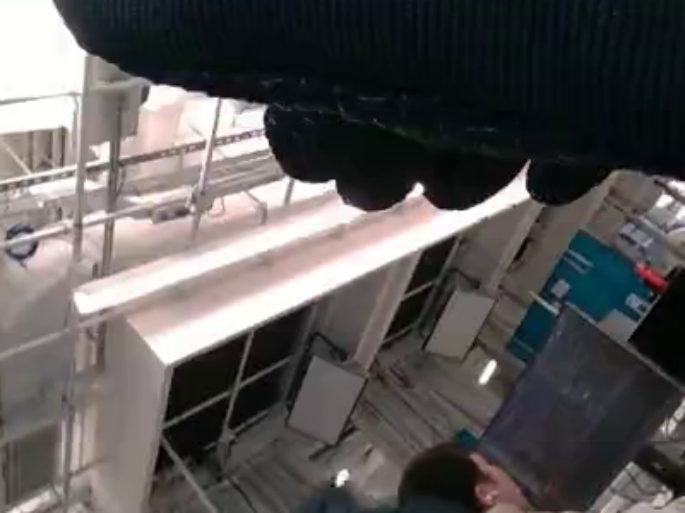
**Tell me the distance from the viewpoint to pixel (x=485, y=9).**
Approx. 56 mm

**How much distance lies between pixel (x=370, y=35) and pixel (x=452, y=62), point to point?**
Approx. 8 mm

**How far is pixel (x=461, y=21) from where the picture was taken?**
Approx. 57 mm

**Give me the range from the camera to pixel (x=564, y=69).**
Approx. 54 mm

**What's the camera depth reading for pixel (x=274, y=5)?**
Approx. 65 mm

